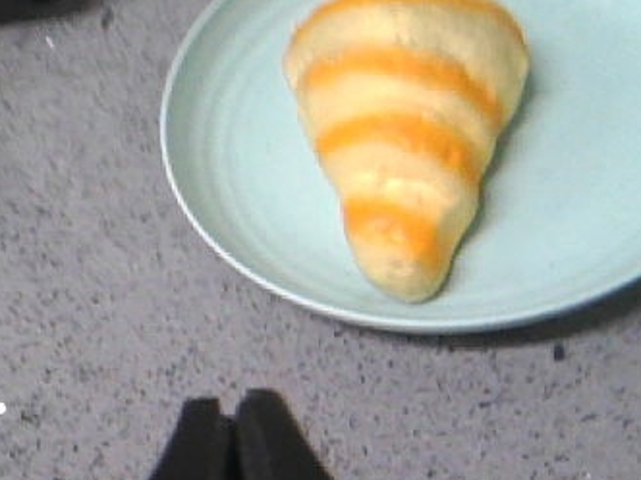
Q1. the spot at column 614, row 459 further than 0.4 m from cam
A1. nope

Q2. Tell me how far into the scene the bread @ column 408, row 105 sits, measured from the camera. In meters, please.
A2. about 0.302 m

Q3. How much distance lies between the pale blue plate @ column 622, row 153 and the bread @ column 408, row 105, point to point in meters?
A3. about 0.076 m

